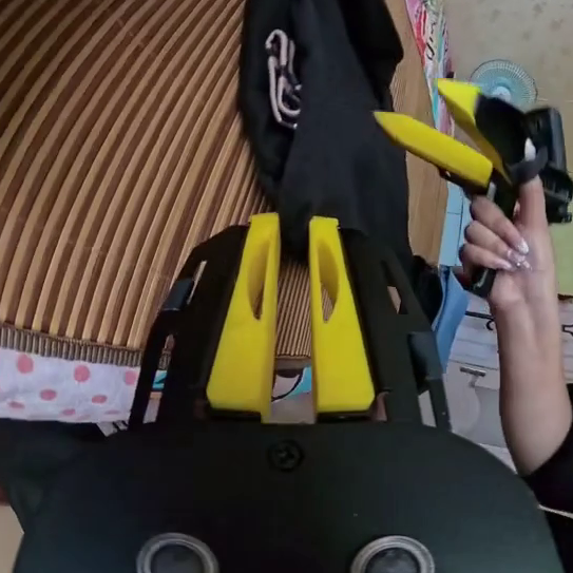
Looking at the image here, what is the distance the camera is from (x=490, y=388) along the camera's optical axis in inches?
70.43

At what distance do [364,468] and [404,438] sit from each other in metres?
0.01

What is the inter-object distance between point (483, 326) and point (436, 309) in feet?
5.47

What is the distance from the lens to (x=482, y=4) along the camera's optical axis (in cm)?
68.9

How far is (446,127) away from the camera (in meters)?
1.00

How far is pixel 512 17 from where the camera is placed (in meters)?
0.68

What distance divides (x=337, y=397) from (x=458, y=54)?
66.14 inches

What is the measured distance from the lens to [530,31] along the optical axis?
69.0cm

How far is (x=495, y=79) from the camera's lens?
88.4cm

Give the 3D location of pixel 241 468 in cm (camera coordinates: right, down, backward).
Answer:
(-0.9, 3.4, -5.2)

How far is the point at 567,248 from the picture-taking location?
1.51 m

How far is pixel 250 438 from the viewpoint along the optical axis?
0.183 feet

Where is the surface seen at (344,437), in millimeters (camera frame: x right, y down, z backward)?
(11, 30, -55)

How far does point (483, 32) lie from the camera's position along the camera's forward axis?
32.22 inches

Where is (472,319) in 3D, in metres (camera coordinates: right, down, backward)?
(1.351, 0.293, -1.963)
